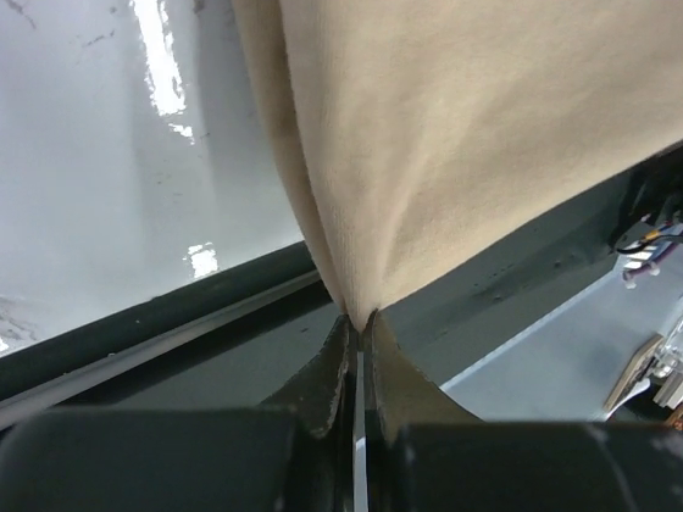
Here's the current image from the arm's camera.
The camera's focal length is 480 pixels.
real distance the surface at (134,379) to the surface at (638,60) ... 210 millimeters.
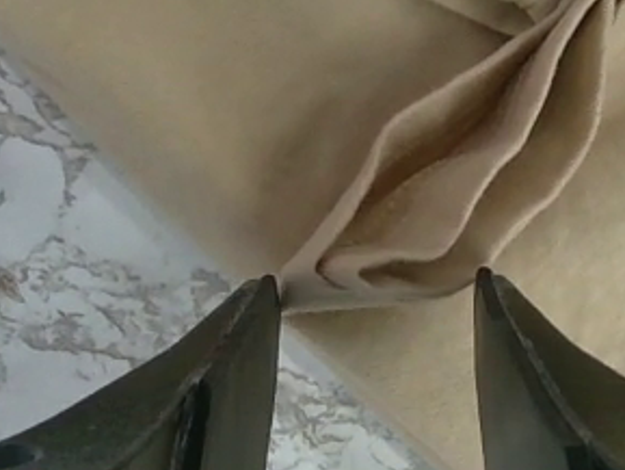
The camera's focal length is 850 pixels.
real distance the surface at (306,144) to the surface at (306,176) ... 6 millimeters.
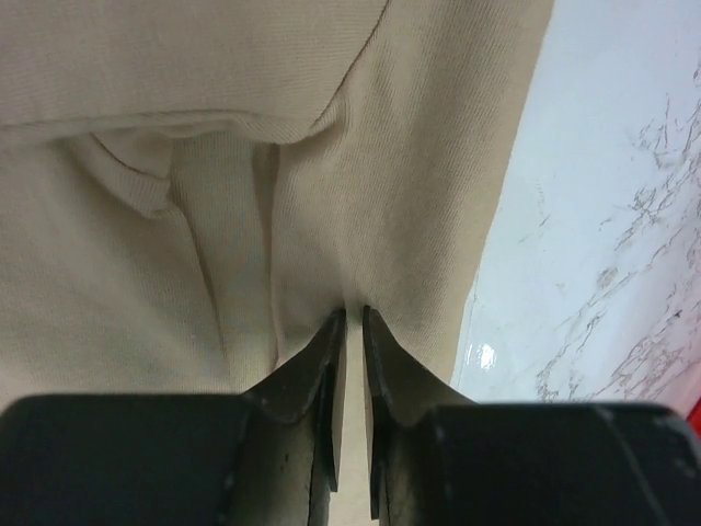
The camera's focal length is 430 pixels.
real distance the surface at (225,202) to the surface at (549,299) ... 153 millimeters.
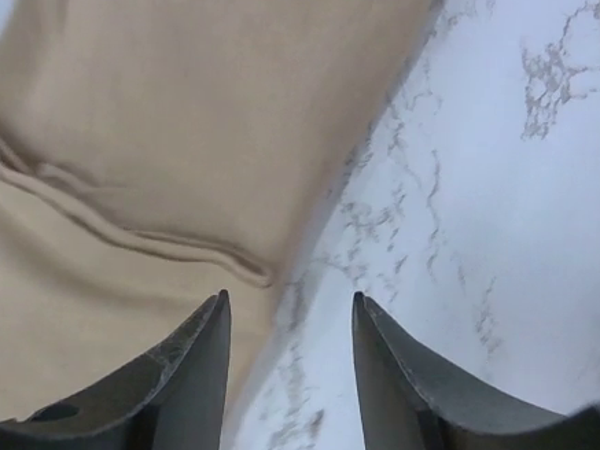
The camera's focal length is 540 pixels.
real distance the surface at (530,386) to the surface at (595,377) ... 31 millimeters.
